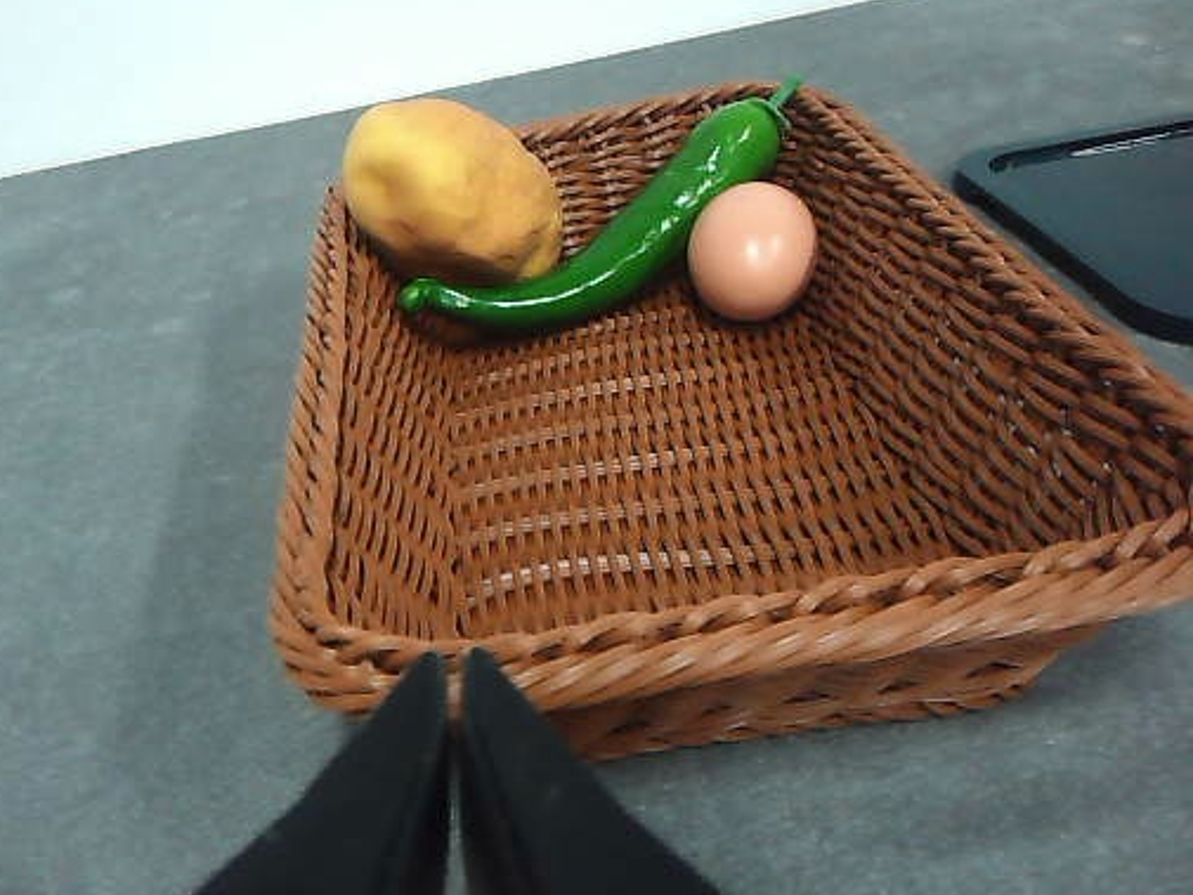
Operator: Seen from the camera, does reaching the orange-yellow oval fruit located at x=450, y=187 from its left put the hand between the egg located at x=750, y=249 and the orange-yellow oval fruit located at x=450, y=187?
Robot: no
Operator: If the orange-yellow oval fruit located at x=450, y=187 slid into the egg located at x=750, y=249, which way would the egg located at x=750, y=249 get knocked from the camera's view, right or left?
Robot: right
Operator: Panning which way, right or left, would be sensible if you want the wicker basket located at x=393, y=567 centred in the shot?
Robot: left
